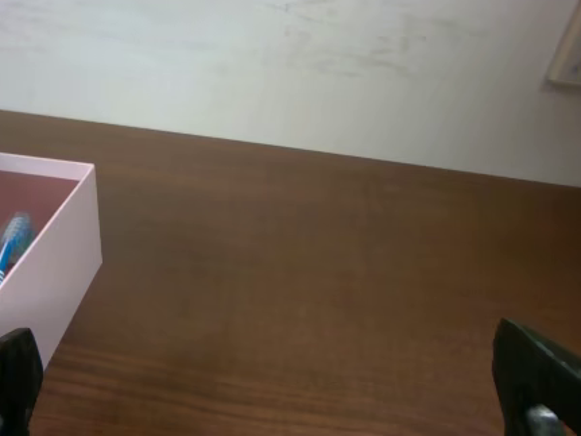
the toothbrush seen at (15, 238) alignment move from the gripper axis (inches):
6.8 left, 3.6 down
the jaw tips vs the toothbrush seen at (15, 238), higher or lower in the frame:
lower
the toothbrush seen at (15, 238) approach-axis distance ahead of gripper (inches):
8.0
